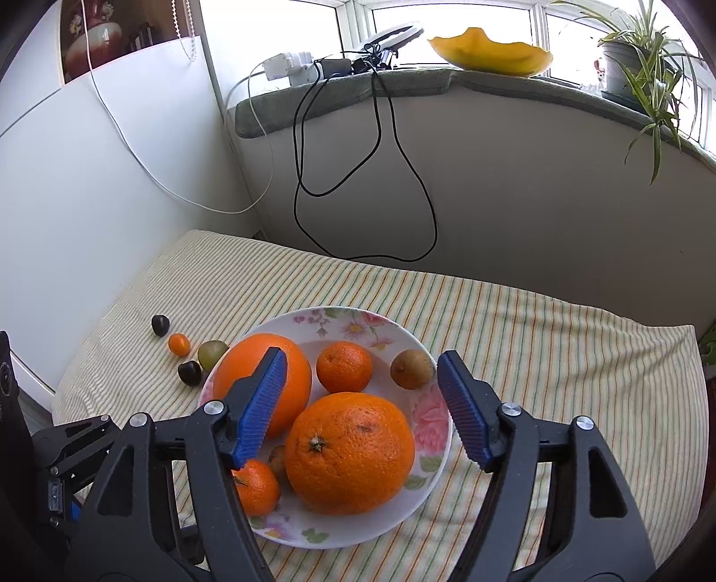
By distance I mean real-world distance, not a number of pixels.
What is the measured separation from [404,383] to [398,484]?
0.070 m

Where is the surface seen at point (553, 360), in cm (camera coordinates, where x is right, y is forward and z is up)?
(15.9, 17.8, -6.3)

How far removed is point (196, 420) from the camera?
2.55 inches

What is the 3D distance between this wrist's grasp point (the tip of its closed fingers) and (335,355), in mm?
52

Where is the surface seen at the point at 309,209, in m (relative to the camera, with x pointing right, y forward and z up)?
(-0.099, 0.528, 0.145)

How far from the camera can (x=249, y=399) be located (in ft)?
0.262

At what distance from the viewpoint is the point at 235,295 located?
11.58 inches

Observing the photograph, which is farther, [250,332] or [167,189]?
[167,189]

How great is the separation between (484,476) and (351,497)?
3.80 inches

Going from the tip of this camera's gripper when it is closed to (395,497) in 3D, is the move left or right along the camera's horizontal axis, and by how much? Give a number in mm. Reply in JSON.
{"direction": "right", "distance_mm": 18}

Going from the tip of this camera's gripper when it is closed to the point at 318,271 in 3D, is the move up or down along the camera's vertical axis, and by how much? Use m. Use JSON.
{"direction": "up", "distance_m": 0.050}

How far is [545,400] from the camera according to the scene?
158 mm

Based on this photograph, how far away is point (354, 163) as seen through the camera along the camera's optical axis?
0.414m

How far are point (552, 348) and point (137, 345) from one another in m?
0.452

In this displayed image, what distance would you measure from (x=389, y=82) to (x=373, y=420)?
390 millimetres

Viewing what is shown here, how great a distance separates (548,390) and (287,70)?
1.849 ft

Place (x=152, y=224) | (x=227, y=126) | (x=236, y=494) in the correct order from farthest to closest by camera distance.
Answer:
(x=227, y=126) → (x=152, y=224) → (x=236, y=494)

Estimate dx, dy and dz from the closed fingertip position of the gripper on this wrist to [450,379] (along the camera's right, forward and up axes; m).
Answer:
(0.034, -0.033, 0.000)

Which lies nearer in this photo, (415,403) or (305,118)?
(415,403)

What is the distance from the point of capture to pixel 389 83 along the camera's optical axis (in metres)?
0.306

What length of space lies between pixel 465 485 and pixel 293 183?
52.5cm

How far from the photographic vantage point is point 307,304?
269 millimetres

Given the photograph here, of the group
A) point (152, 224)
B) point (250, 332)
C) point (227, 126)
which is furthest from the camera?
point (227, 126)

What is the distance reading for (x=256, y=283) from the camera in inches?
11.92

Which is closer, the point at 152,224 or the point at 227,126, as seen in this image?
the point at 152,224

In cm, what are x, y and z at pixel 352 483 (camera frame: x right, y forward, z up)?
(-0.3, 9.7, -8.7)

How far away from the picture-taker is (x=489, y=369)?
0.189 metres
